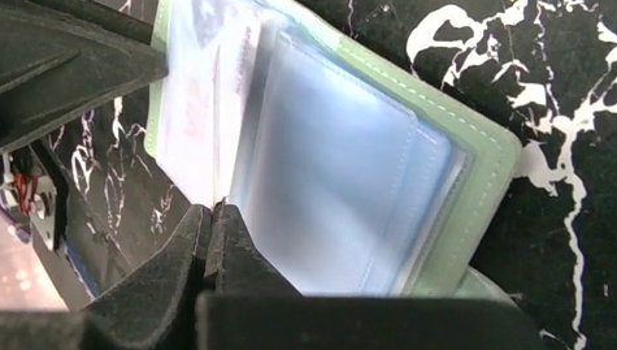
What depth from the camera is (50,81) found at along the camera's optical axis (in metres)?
0.214

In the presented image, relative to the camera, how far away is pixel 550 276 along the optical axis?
0.144 m

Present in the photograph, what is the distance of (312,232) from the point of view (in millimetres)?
195

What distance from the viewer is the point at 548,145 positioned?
0.449 feet

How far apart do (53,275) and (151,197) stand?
0.209m

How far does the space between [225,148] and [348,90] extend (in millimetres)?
62

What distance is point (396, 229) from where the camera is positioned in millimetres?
169

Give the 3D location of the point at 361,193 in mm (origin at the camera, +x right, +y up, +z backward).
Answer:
(16, -5, -175)

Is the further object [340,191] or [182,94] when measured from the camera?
[182,94]

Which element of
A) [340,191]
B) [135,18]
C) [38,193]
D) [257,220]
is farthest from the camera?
[38,193]

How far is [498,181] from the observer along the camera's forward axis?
145 mm

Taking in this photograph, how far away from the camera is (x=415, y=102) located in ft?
0.511

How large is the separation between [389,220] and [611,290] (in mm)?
57

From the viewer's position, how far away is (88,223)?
0.368 m

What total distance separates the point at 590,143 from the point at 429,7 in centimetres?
5.1

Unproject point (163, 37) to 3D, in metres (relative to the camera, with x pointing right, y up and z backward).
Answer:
(-0.061, 0.057, -0.228)

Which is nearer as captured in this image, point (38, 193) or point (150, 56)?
point (150, 56)

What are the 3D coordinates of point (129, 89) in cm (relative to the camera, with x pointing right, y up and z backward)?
(-7.5, 3.6, -22.6)

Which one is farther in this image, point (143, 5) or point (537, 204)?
point (143, 5)

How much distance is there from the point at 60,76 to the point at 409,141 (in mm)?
141

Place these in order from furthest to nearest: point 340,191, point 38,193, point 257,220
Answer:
point 38,193 > point 257,220 > point 340,191

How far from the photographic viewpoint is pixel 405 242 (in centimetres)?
16.8

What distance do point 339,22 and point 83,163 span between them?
0.235 m
